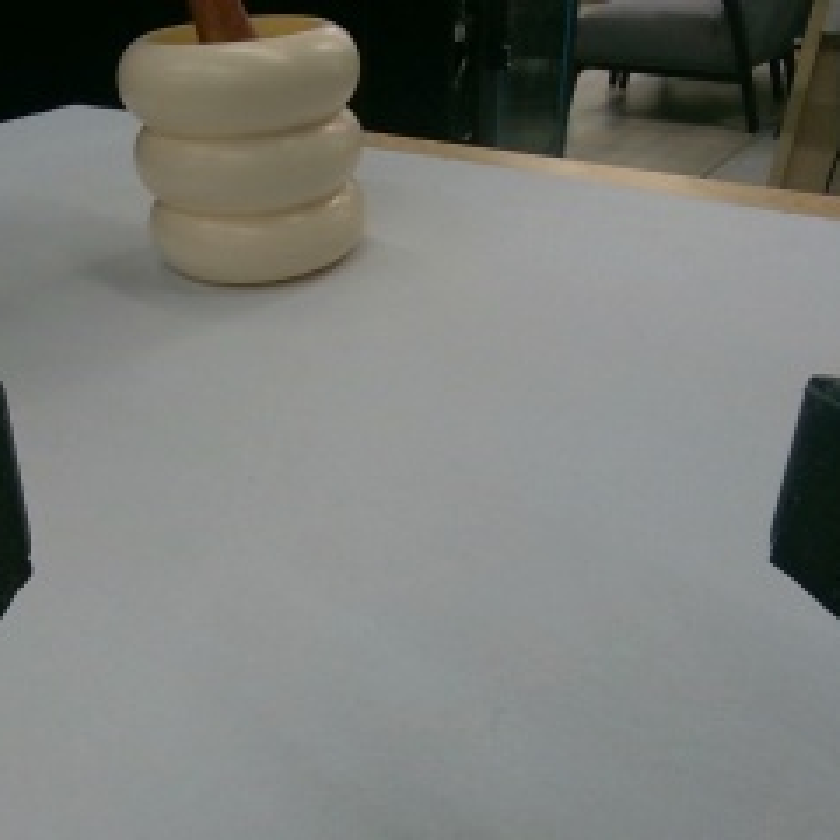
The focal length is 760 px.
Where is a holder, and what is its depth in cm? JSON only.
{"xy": [250, 148], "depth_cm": 30.6}
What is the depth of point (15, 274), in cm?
37.1
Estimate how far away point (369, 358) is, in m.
0.283
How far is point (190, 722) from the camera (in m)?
0.161
